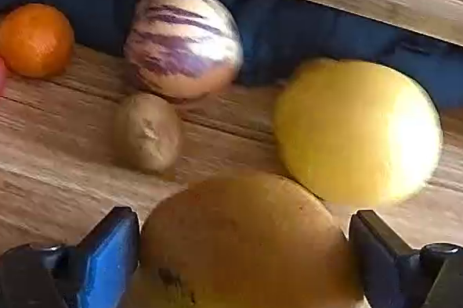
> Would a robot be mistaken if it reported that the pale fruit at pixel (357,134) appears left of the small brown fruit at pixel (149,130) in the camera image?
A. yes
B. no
A
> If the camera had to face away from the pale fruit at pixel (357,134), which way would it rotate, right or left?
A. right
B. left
B
